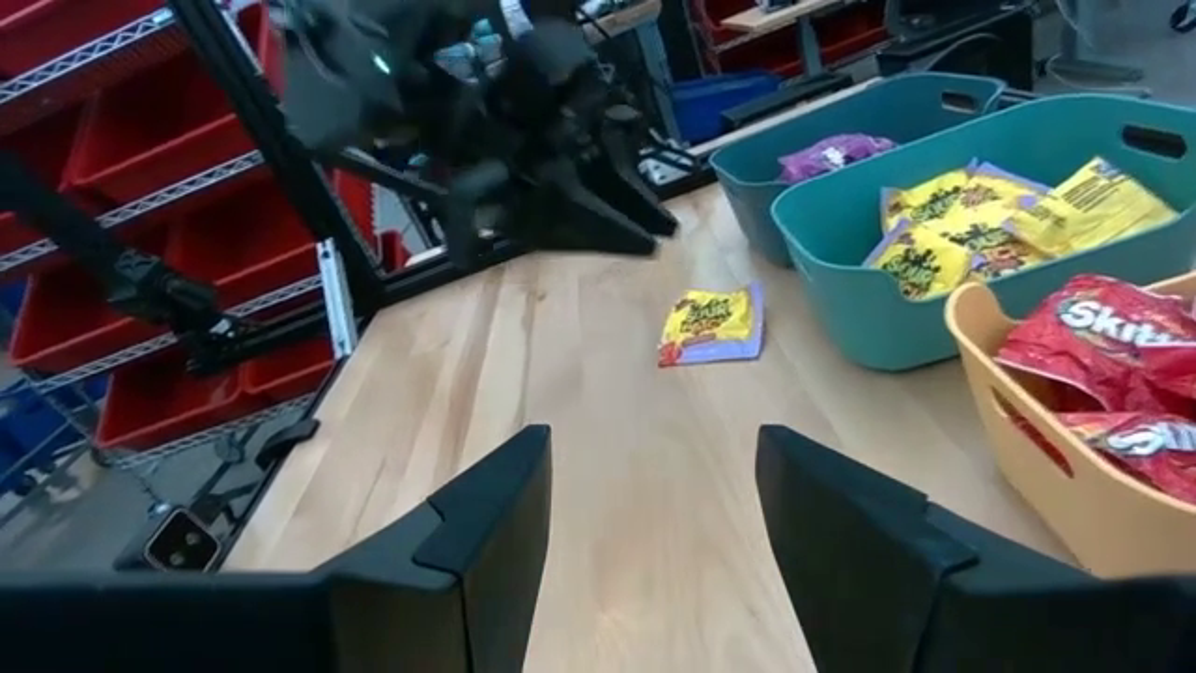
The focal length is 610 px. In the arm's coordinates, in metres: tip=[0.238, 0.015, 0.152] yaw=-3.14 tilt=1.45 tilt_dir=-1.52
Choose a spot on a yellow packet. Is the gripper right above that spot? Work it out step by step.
Yellow packet: pixel (716, 318)
Going straight down, the gripper lands: below the picture
Offset right in the picture: about 0.023 m
Offset up in the picture: about 0.320 m
Picture right, in the arm's axes = (cos(yaw), sin(yaw)) = (cos(-3.14), sin(-3.14)) = (-1.000, -0.002)
Picture up, in the arm's axes = (-sin(yaw), cos(yaw)) = (0.002, -1.000)
Move = offset right * picture right + offset up * picture up = 0.023 * (-1.000, -0.002) + 0.320 * (0.002, -1.000) = (-0.022, -0.320) m
Target = tip + move = (0.238, 0.015) + (-0.022, -0.320) = (0.216, -0.305) m
Distance to move = sqrt((-0.022)^2 + (-0.320)^2) = 0.321 m
Lined up (within 0.02 m)? 0.321 >= 0.02, so no
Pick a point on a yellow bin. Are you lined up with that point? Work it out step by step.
Yellow bin: pixel (1124, 524)
Going straight down, the gripper lands: below the picture
Offset right in the picture: about 0.107 m
Offset up in the picture: about 0.039 m
Picture right, in the arm's axes = (cos(yaw), sin(yaw)) = (cos(-3.14), sin(-3.14)) = (-1.000, -0.002)
Picture up, in the arm's axes = (-sin(yaw), cos(yaw)) = (0.002, -1.000)
Move = offset right * picture right + offset up * picture up = 0.107 * (-1.000, -0.002) + 0.039 * (0.002, -1.000) = (-0.107, -0.039) m
Target = tip + move = (0.238, 0.015) + (-0.107, -0.039) = (0.131, -0.024) m
Distance to move = sqrt((-0.107)^2 + (-0.039)^2) = 0.114 m
Lined up (within 0.02 m)? 0.114 >= 0.02, so no
